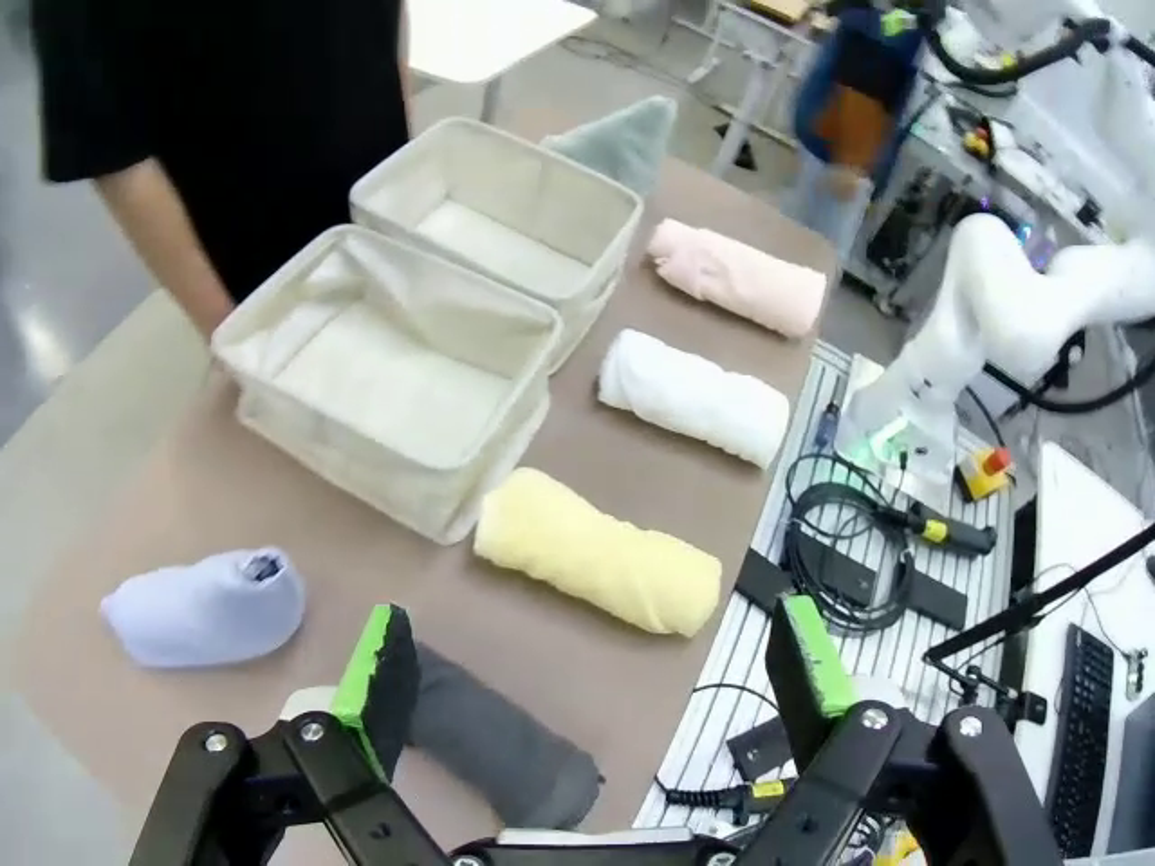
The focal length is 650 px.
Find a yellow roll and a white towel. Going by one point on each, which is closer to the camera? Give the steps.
Yellow roll: at (643, 576), depth: about 56.4 cm
White towel: at (679, 392), depth: about 68.4 cm
Depths: 56.4 < 68.4
Closer to the camera: yellow roll
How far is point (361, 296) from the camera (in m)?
0.721
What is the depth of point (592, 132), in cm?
86.5
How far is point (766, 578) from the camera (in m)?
0.817
